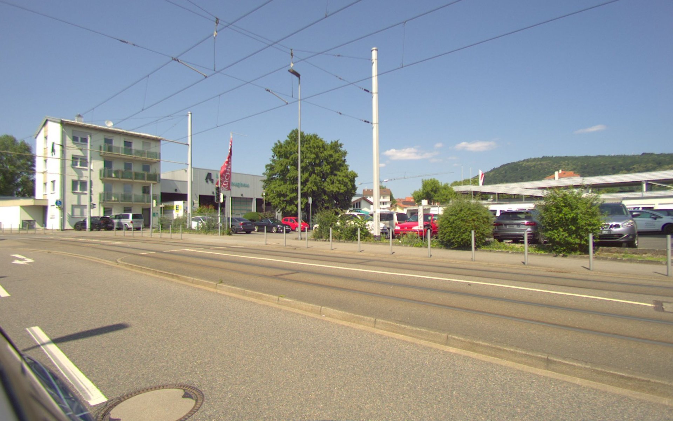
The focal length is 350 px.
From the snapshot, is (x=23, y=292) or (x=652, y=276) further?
(x=652, y=276)

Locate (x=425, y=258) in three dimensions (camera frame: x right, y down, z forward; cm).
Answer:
(315, 157, 1168)

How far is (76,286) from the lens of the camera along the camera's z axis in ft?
25.5

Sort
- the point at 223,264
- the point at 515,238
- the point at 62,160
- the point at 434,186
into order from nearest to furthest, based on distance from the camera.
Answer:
the point at 223,264, the point at 515,238, the point at 62,160, the point at 434,186

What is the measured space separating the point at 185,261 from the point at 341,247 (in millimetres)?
6961

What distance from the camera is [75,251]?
50.6 feet

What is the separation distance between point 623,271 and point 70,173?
48.1 metres

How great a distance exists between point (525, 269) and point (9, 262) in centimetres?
1662

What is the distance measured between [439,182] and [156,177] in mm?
54187

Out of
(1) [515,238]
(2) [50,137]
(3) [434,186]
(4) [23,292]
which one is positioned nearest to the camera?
(4) [23,292]

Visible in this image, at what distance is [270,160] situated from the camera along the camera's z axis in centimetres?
4716

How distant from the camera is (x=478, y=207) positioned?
13.4m

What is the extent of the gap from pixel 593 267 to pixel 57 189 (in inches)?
1895

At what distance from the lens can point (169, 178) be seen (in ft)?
182

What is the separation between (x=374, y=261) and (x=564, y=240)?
20.9 feet

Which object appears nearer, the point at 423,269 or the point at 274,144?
the point at 423,269

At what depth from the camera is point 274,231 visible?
33437 mm

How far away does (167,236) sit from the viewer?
2750 cm

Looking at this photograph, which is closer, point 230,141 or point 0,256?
point 0,256

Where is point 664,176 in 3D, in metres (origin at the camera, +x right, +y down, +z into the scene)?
(52.83, -5.03, 55.51)

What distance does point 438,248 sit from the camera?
14326 mm

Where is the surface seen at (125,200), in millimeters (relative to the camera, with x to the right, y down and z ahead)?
(-25134, -1021, 42663)

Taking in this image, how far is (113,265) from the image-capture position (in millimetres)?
11268
